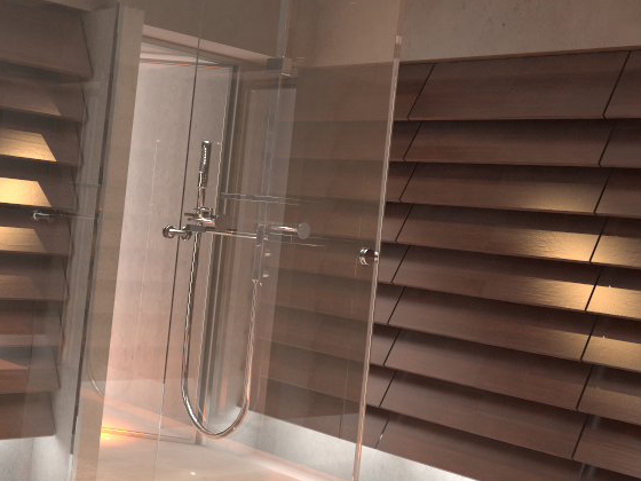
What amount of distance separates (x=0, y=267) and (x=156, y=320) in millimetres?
890

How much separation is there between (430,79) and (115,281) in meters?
2.88

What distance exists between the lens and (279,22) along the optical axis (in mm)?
2421

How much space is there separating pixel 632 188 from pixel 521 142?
53 centimetres

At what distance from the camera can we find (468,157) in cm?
443

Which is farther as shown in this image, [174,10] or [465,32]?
[465,32]

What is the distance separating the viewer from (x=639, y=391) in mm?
3890

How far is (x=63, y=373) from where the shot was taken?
10.1 feet

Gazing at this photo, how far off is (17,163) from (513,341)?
2.22 m

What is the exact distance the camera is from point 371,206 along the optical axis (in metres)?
2.70

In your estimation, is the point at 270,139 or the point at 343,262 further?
the point at 343,262

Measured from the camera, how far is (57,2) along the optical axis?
2.97 m

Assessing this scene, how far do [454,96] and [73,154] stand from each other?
2066 millimetres

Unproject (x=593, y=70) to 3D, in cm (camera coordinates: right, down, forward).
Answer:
(110, -69, 416)

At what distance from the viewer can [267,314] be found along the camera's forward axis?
2.47 metres

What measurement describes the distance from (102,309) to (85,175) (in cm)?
105

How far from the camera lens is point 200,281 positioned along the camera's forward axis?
231 centimetres

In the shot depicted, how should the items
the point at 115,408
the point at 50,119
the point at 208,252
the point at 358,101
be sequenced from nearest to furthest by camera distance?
the point at 115,408 → the point at 208,252 → the point at 358,101 → the point at 50,119

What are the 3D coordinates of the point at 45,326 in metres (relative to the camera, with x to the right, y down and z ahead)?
(-0.83, 0.26, 3.03)

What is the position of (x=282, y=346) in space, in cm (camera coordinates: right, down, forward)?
(-10, 26, 251)

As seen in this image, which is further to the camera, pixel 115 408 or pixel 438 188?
pixel 438 188

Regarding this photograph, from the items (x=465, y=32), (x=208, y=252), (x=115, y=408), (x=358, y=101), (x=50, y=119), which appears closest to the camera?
(x=115, y=408)

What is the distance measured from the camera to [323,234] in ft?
8.47
